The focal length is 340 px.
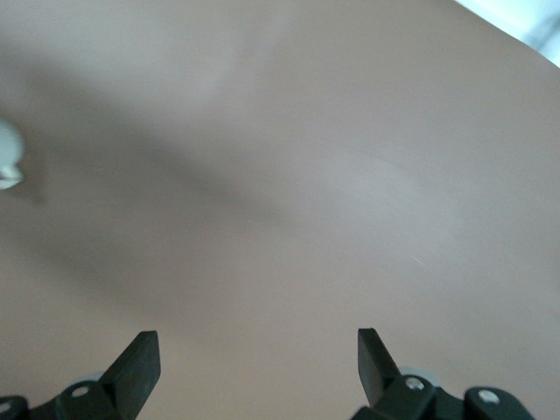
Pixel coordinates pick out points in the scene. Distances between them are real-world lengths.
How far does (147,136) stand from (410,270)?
41.7 cm

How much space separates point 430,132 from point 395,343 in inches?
12.14

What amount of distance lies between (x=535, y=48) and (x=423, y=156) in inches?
7.53

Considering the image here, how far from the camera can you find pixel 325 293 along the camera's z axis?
0.495 m

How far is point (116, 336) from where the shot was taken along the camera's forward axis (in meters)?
0.520

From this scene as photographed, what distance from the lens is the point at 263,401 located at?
52.7cm

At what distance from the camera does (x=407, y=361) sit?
506 mm

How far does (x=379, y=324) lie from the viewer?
498 millimetres

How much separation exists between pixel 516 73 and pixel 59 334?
0.757 m

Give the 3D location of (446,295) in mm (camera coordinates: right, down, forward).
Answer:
(238, 122, 487)

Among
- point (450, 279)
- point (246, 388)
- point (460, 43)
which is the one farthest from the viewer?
point (246, 388)

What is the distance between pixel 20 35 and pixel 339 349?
626mm

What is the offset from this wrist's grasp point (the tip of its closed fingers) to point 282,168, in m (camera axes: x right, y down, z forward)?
(0.011, -0.119, 0.305)

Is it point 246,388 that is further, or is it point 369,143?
point 246,388

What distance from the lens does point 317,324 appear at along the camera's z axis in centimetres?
50.3

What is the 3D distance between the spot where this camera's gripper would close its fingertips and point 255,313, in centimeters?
35.4

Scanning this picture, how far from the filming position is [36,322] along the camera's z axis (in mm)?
522

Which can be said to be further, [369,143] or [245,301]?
[245,301]

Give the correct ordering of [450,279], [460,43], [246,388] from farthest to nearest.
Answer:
[246,388]
[450,279]
[460,43]

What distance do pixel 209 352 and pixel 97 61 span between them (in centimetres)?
44.6

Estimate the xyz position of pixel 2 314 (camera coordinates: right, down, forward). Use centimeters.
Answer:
(-43.6, 16.1, 52.2)

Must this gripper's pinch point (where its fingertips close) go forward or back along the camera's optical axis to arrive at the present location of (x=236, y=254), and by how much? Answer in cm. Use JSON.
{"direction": "forward", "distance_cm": 32.7}

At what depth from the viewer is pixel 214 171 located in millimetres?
473

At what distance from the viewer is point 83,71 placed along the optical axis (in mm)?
456

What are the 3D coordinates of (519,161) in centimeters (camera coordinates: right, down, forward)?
(32.0, -6.7, 45.2)

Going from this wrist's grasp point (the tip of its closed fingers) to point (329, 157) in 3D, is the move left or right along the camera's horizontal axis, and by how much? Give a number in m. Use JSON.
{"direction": "right", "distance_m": 0.075}

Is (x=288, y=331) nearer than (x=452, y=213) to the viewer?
No
